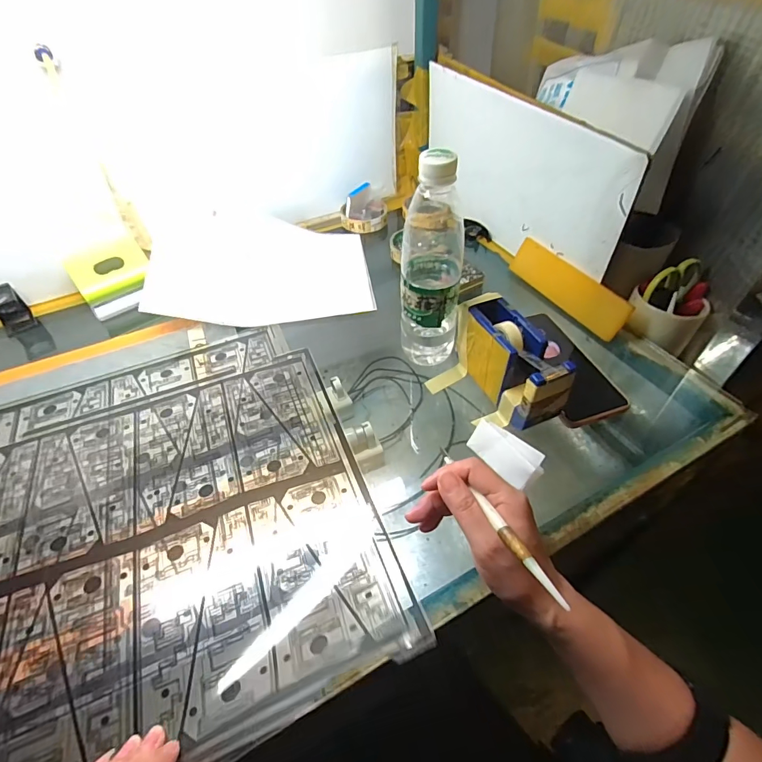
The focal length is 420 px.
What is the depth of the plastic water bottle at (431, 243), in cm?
43.4
